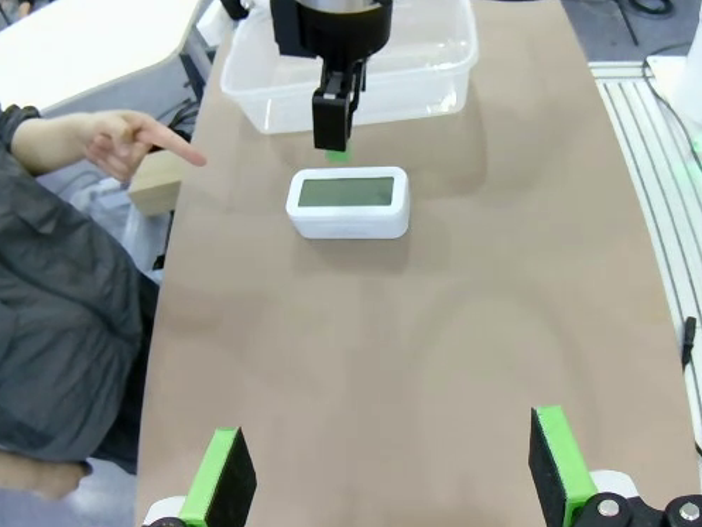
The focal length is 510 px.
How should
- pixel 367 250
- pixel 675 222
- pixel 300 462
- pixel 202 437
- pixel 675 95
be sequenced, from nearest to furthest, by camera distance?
pixel 300 462
pixel 202 437
pixel 367 250
pixel 675 222
pixel 675 95

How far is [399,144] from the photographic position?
653mm

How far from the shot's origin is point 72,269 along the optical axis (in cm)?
59.3

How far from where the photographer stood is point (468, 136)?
0.638 meters

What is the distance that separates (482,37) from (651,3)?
2.023m

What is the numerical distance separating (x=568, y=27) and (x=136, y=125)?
2.128ft

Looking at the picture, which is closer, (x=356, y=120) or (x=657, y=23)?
(x=356, y=120)

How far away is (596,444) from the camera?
1.421ft

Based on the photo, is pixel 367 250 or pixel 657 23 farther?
pixel 657 23

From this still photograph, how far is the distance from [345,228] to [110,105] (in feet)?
7.814

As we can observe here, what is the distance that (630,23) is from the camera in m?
1.942

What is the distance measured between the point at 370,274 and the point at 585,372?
254 millimetres

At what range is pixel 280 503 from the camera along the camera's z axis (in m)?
0.472

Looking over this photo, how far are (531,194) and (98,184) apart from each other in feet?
6.104

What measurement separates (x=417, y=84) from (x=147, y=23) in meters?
0.737

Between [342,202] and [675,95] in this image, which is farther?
[675,95]

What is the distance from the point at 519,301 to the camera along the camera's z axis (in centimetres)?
52.0

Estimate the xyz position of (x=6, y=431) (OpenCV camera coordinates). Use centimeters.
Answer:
(-42.5, 19.7, 50.5)

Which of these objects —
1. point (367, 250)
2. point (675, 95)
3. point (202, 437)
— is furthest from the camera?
point (675, 95)

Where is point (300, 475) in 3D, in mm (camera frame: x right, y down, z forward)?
(-53, 210, 482)

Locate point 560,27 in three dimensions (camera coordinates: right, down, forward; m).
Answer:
(0.325, -0.380, 0.712)

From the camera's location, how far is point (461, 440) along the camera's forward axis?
1.532ft

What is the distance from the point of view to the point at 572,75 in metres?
0.658
